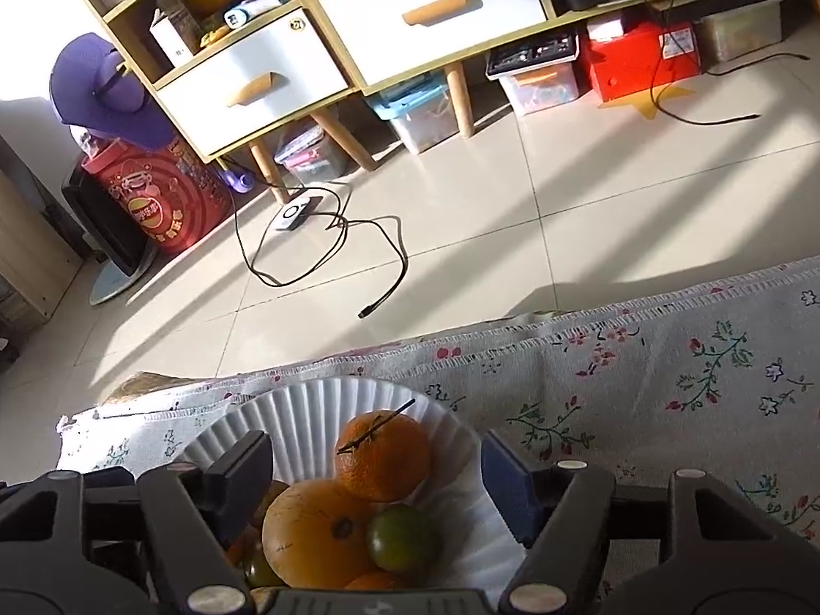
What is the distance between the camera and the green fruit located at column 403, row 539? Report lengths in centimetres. Looks like 18.6 centimetres.
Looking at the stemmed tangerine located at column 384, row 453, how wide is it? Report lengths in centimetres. I'd say 3.8 centimetres.
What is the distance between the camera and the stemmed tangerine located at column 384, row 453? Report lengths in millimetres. Close to 197 millimetres.
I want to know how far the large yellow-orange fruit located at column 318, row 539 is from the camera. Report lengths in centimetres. 19.3 centimetres or so.
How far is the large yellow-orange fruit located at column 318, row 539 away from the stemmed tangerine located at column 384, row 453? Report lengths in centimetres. Approximately 4.2 centimetres.
